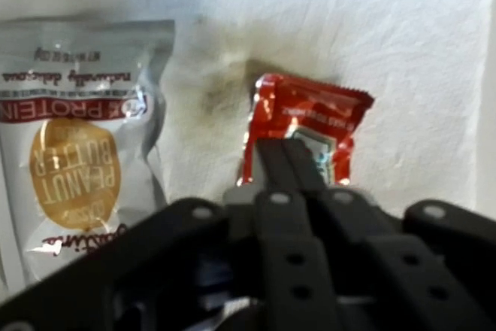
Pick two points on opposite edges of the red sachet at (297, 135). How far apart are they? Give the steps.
Physical span ~ 3.7 cm
Edge pixels: (248, 126), (352, 146)
Span in the image = sqrt((352 - 248)**2 + (146 - 126)**2) = 106 px
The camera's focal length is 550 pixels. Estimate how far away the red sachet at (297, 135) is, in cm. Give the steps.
Depth = focal length * physical span / span in the image = 550 * 3.7 / 106 = 19.2 cm
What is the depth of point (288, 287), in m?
0.09
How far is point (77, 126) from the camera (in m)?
0.18
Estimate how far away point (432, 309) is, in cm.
8.5
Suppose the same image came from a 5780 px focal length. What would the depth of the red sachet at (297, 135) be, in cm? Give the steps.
Depth = focal length * physical span / span in the image = 5780 * 3.7 / 106 = 201.8 cm
